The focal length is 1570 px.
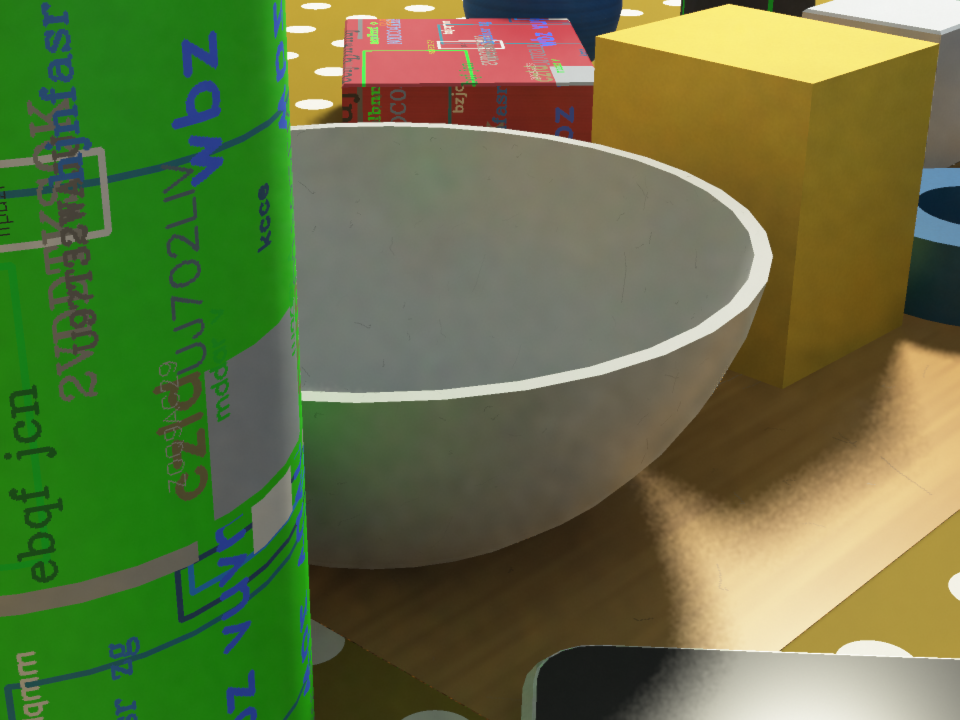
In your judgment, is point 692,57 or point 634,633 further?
point 692,57

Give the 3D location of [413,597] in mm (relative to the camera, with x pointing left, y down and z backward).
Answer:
(11, 38, -254)

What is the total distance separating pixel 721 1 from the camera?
555mm

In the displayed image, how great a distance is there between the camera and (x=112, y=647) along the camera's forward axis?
0.515 feet

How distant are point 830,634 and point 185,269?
139mm

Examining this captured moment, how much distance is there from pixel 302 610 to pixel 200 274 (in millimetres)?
52

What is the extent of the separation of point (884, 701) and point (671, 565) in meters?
0.054

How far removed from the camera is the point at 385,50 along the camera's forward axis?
0.477 metres

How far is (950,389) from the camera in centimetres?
32.8

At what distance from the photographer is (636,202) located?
308 millimetres

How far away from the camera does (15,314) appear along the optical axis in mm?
139

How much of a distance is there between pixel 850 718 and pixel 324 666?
3.06 inches

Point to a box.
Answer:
(469, 74)

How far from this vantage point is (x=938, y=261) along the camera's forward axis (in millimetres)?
355

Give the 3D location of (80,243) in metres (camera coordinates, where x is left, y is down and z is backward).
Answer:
(0.036, -0.010, -0.140)

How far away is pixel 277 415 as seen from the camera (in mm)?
168

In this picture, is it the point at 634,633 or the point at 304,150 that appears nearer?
the point at 634,633
